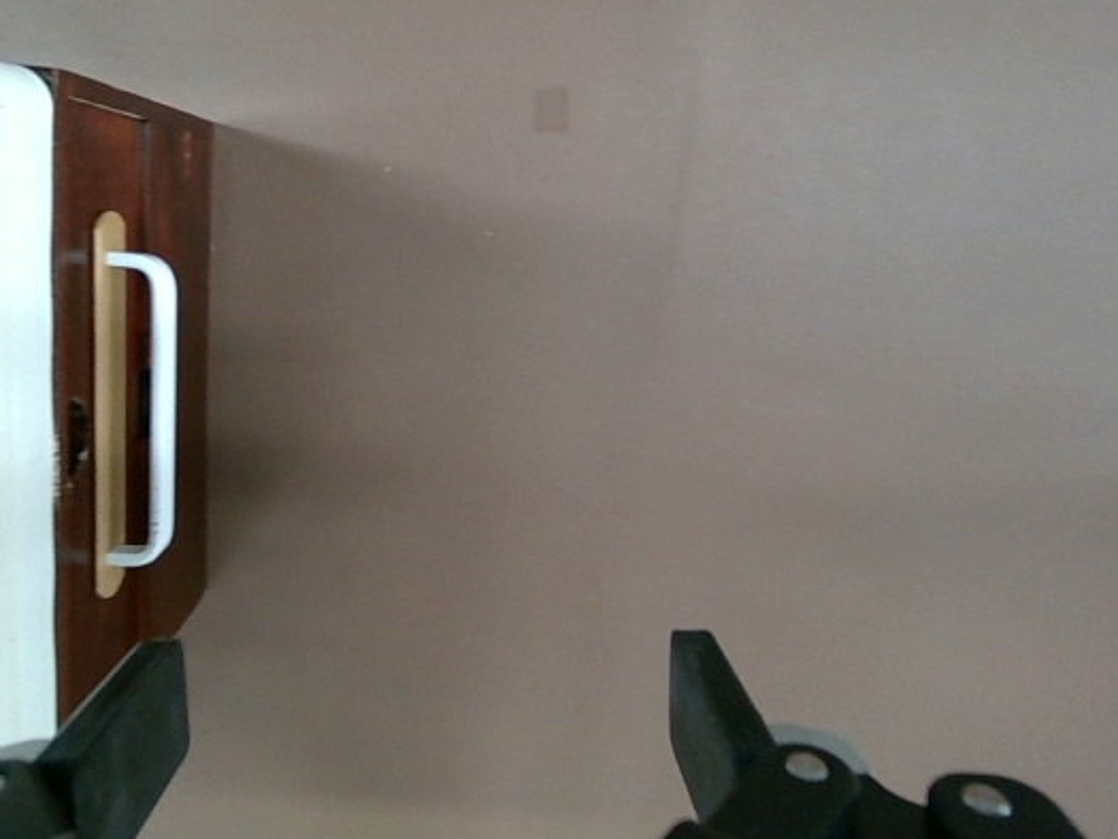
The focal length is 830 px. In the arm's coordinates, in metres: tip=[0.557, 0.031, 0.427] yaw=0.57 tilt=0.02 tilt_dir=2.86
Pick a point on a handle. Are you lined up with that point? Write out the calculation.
Handle: at (160, 407)
Where the gripper would land: (470, 325)
Error right in the image ≈ -0.160 m
Error up in the image ≈ -0.021 m
Image right, in the arm's axes = (cos(yaw), sin(yaw)) = (cos(0.57), sin(0.57)) = (0.842, 0.540)
Image up, in the arm's axes = (-sin(yaw), cos(yaw)) = (-0.540, 0.842)
Move = error right × image right + error up × image up = -0.160 × (0.842, 0.540) + (-0.021) × (-0.540, 0.842) = (-0.123, -0.104) m
Goal = tip + move = (0.557, 0.031) + (-0.123, -0.104) = (0.434, -0.073) m
Length of the move = √((-0.123)² + (-0.104)²) = 0.161 m
Lined up (within 0.02 m)? 0.161 ≥ 0.02, so no
